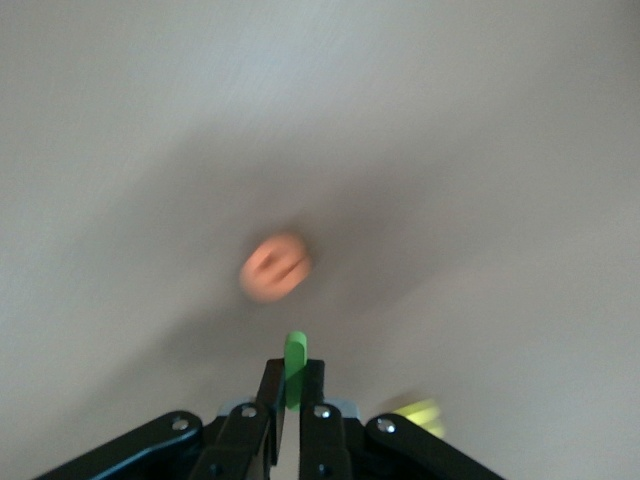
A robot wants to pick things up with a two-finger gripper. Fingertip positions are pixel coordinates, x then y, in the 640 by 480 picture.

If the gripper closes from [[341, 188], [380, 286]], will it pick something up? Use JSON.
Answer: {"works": false, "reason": "misses"}

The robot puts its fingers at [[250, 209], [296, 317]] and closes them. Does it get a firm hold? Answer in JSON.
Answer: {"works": true}

